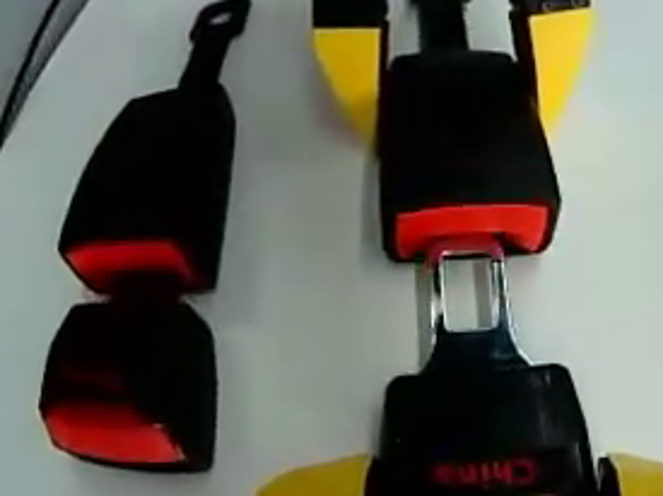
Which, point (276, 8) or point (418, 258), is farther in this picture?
point (276, 8)

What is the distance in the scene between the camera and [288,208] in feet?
0.567

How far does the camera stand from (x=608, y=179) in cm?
15.6

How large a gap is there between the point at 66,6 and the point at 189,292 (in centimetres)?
24.7

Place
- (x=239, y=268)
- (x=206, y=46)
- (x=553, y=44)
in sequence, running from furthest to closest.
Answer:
(x=206, y=46) → (x=239, y=268) → (x=553, y=44)

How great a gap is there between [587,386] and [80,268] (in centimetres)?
15.4

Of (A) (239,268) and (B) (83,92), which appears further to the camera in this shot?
(B) (83,92)

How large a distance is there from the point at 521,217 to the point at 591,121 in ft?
0.237

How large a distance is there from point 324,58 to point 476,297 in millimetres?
82

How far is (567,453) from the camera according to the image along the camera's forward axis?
0.317 ft

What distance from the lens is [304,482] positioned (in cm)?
9.6

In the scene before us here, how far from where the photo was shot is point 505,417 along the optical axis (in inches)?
4.17

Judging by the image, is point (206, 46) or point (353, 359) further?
point (206, 46)

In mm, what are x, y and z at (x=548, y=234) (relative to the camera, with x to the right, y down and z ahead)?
(60, -4, 133)

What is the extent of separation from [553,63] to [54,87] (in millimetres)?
246

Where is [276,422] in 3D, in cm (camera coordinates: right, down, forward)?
(-1.8, 4.9, 14.0)

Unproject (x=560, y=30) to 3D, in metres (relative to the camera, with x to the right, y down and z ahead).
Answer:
(0.064, -0.066, 0.130)

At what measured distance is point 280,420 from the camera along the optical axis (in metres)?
0.140

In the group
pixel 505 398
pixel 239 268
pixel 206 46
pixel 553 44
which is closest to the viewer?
pixel 505 398

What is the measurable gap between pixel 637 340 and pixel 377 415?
80 mm

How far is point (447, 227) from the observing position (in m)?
0.134

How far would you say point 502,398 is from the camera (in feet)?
0.360

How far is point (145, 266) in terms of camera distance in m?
0.144
